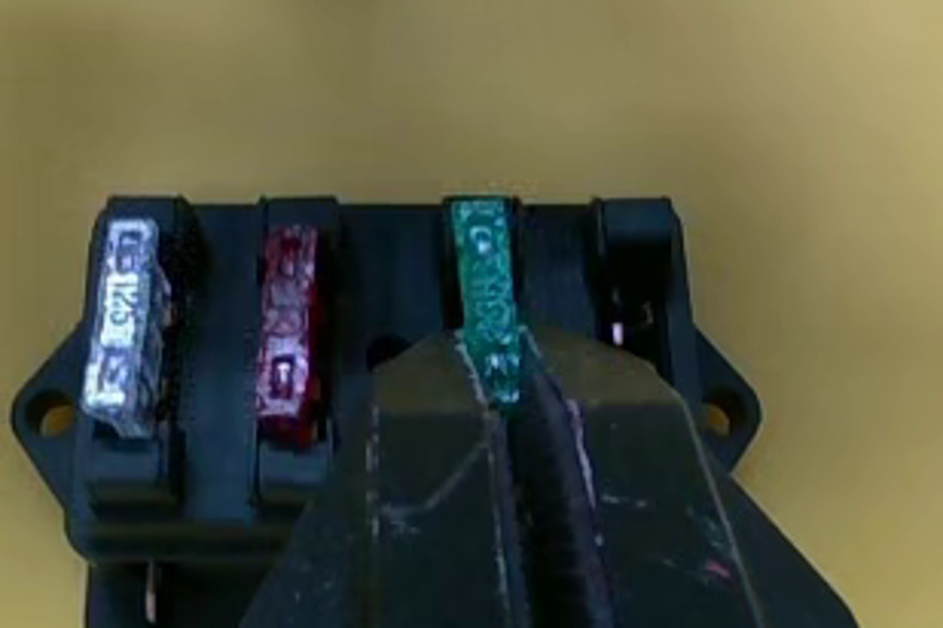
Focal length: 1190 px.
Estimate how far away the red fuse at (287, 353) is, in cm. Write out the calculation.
Physical size ≈ 2.2 cm
Edge pixels: (284, 443), (293, 227)
Apparent size = √((293 − 284)² + (443 − 227)²) = 216 px
Depth = focal length × physical size / apparent size = 1190 × 2.2 / 216 = 12.1 cm
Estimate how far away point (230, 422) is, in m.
0.118
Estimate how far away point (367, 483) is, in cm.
7.1
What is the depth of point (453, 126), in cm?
15.5
